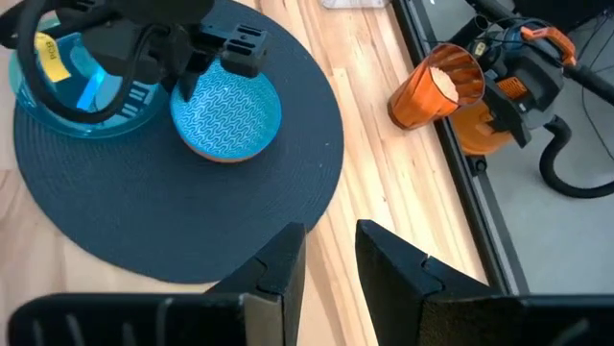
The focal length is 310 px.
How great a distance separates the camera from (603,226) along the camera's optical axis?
181.7 cm

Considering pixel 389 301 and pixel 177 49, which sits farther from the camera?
pixel 177 49

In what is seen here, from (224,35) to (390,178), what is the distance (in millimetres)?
300

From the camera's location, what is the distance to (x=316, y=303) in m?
0.382

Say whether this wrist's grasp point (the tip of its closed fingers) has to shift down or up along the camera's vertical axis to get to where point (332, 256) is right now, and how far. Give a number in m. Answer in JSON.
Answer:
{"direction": "down", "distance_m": 0.085}

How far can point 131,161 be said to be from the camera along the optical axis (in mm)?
351

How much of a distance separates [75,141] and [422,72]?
41.9cm

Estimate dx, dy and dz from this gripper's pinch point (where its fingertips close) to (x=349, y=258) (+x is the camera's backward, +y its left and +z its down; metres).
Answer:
(-0.301, -0.049, 0.090)

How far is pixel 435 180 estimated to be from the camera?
48.8 cm

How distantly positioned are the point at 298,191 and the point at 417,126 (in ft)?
0.703

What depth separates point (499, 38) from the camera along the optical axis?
1.151m

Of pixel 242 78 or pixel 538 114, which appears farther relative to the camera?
pixel 538 114

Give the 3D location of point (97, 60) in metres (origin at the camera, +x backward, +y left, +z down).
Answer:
(-0.239, 0.160, -0.089)

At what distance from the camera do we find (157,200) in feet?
1.149

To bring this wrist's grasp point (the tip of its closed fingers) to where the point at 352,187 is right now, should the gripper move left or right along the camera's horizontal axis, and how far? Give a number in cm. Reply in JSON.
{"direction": "right", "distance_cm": 5.7}

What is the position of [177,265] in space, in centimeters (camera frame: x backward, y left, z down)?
(-33.9, 13.9, 9.8)

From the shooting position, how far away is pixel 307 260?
1.283 feet

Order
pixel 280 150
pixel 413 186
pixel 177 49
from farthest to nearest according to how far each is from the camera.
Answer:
pixel 413 186
pixel 280 150
pixel 177 49

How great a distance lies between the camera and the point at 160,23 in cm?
22.6

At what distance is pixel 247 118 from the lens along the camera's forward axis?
351mm

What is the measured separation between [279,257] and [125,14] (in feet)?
0.746

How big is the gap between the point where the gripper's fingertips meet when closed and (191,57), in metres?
0.253

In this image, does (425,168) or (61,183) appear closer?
(61,183)

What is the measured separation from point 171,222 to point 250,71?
19.1 centimetres

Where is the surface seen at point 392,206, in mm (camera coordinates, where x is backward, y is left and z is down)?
(-451, -128, 44)

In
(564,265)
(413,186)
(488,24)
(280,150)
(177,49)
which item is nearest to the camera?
(177,49)

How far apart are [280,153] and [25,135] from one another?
276 mm
